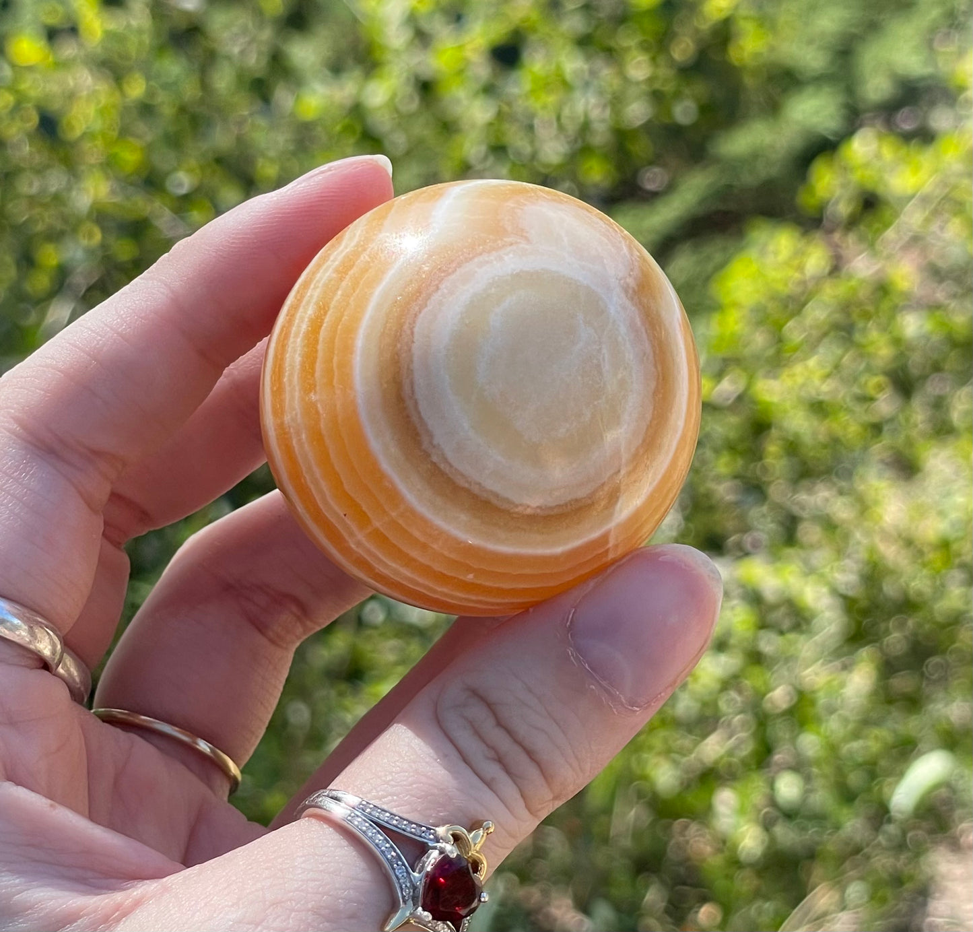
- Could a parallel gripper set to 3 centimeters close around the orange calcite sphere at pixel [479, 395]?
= No
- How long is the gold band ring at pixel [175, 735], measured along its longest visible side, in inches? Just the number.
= 0.8
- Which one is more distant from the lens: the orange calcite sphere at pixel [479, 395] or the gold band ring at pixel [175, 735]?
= gold band ring
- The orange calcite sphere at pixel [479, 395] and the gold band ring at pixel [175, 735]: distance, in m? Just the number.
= 0.066
